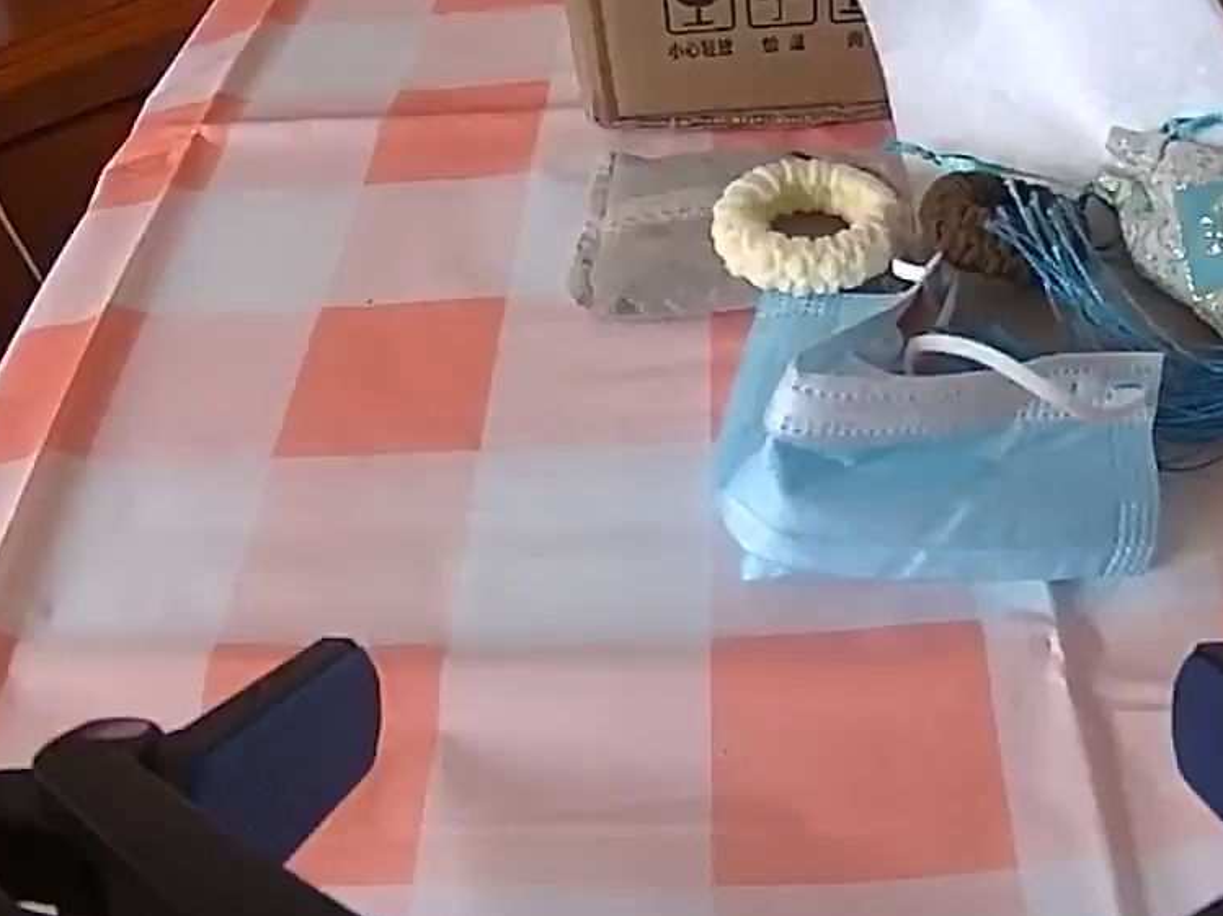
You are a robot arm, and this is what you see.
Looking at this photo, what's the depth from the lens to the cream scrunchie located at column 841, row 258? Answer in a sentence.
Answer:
From the viewpoint of this photo, the cream scrunchie located at column 841, row 258 is 29.0cm away.
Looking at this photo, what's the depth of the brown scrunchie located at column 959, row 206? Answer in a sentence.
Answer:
From the viewpoint of this photo, the brown scrunchie located at column 959, row 206 is 28.5cm away.
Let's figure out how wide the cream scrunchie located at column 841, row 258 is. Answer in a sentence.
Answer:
The real-world width of the cream scrunchie located at column 841, row 258 is close to 4.5cm.
